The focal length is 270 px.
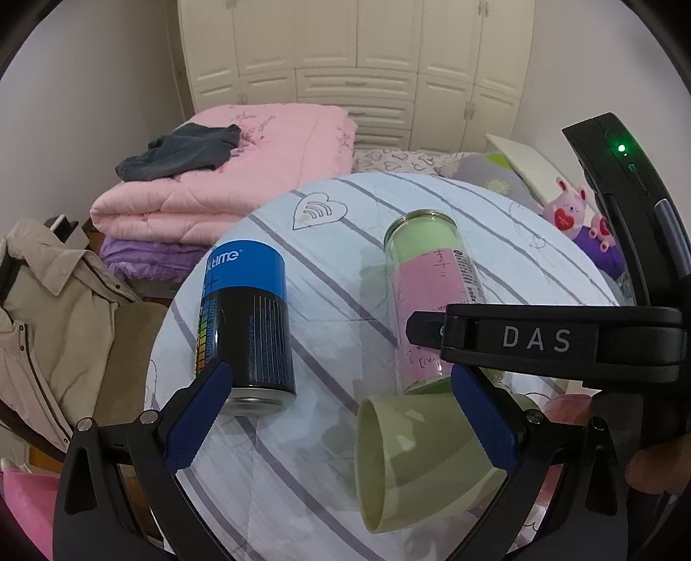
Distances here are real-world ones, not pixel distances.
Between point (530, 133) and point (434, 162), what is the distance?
856 mm

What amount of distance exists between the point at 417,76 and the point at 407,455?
190.8 cm

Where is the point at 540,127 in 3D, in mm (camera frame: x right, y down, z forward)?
(1292, -1006, 1116)

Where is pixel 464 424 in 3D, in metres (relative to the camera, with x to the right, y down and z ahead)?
(0.057, 0.064, 0.099)

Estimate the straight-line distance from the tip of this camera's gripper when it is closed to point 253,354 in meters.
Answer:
0.047

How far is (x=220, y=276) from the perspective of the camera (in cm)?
16.4

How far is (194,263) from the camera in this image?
786mm

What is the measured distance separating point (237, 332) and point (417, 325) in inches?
3.94

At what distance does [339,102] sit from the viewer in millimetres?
1486

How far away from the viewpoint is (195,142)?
0.705 m

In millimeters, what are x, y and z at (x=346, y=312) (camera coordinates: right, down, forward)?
(6, 23, 217)

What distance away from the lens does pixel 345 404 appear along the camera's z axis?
0.560ft

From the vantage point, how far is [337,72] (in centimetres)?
131.3

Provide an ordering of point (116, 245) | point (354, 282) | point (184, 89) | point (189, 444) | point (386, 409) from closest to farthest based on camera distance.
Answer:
point (189, 444), point (386, 409), point (354, 282), point (116, 245), point (184, 89)

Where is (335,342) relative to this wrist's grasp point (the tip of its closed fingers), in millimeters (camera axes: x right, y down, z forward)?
(-3, 10, 70)

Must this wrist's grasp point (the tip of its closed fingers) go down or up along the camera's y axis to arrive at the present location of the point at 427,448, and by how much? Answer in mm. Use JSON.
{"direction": "down", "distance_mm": 33}

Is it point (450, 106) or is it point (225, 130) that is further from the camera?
point (450, 106)

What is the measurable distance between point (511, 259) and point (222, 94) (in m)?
2.023

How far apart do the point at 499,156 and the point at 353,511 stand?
1415 mm

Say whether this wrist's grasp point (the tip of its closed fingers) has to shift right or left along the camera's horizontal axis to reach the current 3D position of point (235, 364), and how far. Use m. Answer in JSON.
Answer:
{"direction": "left", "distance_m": 0.056}

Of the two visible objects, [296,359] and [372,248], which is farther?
[372,248]

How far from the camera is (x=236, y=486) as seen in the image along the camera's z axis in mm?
127

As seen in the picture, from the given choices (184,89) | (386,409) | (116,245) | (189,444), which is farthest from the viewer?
(184,89)

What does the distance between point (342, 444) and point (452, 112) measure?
1.981m

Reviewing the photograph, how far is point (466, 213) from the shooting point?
30.3 cm

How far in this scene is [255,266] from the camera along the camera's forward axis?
172mm

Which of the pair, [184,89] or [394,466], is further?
[184,89]
